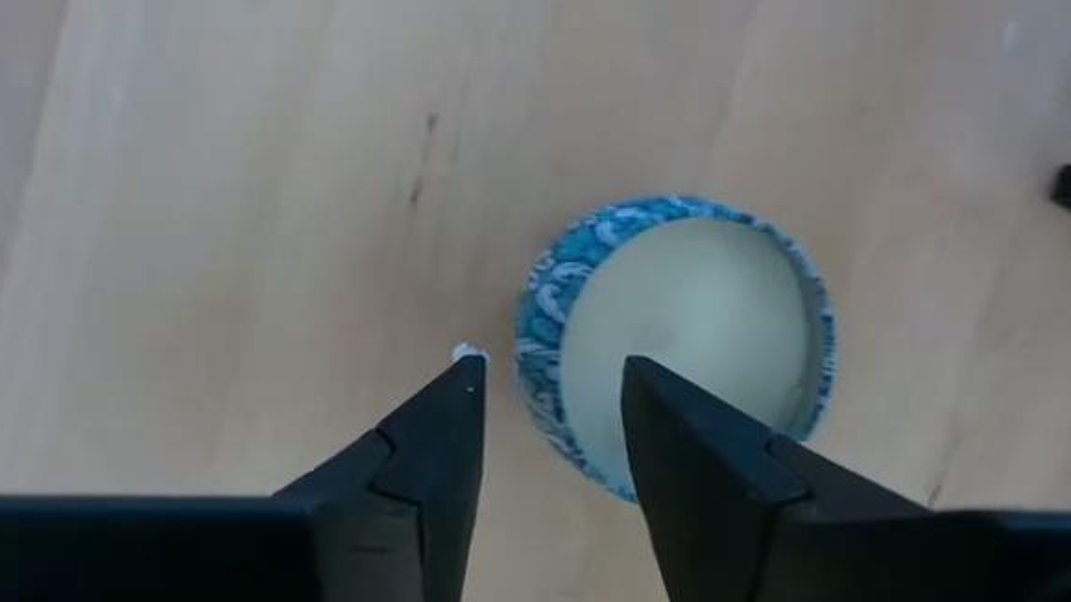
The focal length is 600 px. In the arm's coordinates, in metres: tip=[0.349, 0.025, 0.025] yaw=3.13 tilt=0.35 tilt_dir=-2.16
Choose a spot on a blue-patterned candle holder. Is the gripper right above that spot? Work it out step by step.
Blue-patterned candle holder: at (676, 346)
Spot straight below the gripper: (552, 381)
Gap right in the picture: about 0.025 m
Gap up in the picture: about 0.005 m
Picture right, in the arm's axes = (cos(yaw), sin(yaw)) = (cos(3.13), sin(3.13)) = (-1.000, 0.012)
Picture up, in the arm's axes = (-sin(yaw), cos(yaw)) = (-0.012, -1.000)
Move = gap right * picture right + gap up * picture up = 0.025 * (-1.000, 0.012) + 0.005 * (-0.012, -1.000) = (-0.025, -0.005) m
Target = tip + move = (0.349, 0.025) + (-0.025, -0.005) = (0.324, 0.020) m
Distance to move = sqrt((-0.025)^2 + (-0.005)^2) = 0.025 m
Lined up (within 0.02 m)? 0.025 >= 0.02, so no
